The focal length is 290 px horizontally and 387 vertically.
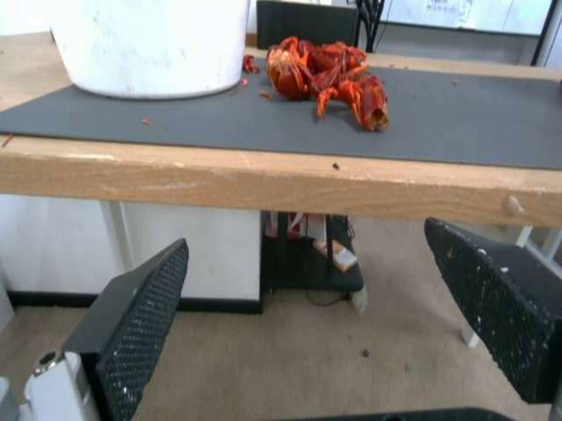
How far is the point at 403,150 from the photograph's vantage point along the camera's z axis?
21.5cm

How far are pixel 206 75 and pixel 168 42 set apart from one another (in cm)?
4.4

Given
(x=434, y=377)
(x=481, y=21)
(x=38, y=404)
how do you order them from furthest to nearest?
(x=481, y=21) → (x=434, y=377) → (x=38, y=404)

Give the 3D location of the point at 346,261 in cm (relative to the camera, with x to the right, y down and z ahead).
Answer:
(28.5, 15.5, 124.0)

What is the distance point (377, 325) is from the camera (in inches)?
44.37

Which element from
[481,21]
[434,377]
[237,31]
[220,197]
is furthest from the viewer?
[481,21]

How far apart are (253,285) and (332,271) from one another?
1.174 feet

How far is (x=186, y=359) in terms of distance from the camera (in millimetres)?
981

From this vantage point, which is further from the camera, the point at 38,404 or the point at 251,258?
the point at 251,258

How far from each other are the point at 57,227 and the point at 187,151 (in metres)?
1.10

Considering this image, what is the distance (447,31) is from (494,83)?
8.364 ft

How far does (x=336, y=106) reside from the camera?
0.964 ft

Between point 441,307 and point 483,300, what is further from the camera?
point 441,307

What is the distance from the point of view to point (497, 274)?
8.0 centimetres

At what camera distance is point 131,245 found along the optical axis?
1006mm

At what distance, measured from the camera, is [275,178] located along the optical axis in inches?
7.16

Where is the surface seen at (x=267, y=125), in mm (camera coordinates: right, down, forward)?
(-11, -56, 241)

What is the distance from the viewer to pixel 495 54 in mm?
2810

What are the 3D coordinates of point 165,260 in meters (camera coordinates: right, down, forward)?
(-0.040, 0.012, 0.099)

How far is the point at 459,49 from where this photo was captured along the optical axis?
2785 mm

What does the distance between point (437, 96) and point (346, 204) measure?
27.0cm

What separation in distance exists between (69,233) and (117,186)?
1062 mm

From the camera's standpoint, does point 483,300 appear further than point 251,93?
No
